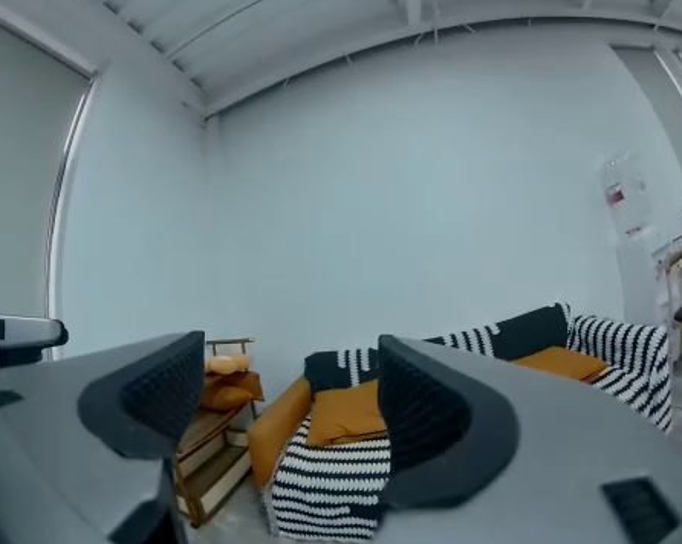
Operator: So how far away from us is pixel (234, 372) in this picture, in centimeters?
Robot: Around 109.4 cm.
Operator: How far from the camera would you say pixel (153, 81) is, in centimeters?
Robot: I'd estimate 87.4 cm.
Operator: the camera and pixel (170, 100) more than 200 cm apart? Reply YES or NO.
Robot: NO
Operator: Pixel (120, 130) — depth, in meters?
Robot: The depth is 0.722 m.
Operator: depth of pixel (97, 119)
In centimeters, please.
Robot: Estimated at 57.7 cm.
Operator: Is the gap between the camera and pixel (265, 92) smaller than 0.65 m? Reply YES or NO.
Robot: NO
